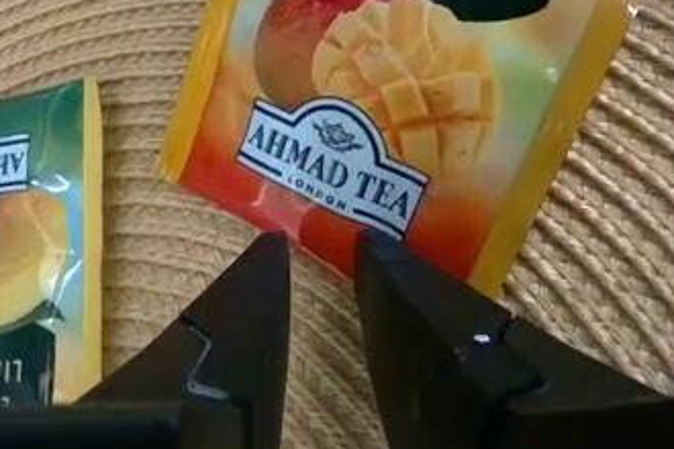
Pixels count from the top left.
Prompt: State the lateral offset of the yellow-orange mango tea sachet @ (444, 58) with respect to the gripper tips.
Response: Approximately 0.6 in to the right.

